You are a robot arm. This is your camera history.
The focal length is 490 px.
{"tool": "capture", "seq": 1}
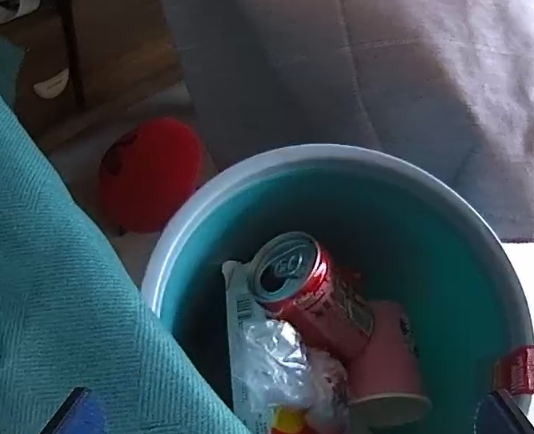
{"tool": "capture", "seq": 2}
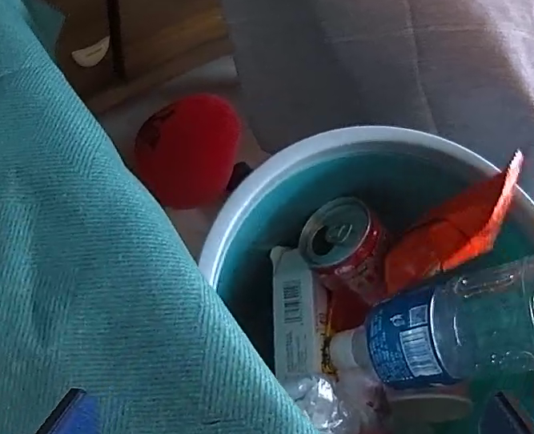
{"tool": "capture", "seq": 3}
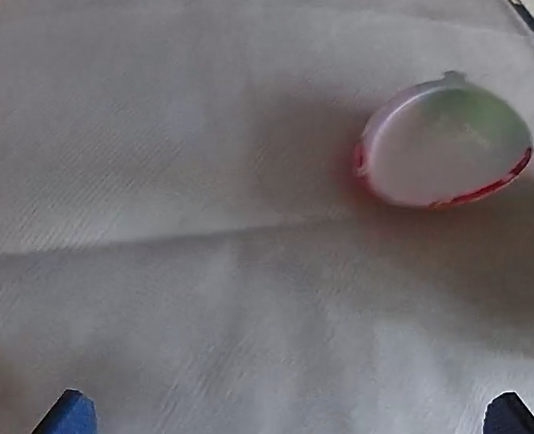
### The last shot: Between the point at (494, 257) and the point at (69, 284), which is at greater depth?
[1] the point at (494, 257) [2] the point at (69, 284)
[1]

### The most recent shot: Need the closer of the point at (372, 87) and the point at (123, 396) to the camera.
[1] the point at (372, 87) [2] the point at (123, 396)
[2]

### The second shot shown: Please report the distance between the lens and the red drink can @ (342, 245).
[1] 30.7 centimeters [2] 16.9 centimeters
[1]

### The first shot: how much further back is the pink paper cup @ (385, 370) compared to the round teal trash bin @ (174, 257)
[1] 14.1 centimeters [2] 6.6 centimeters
[2]

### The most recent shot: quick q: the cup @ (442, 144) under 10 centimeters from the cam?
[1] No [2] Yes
[1]

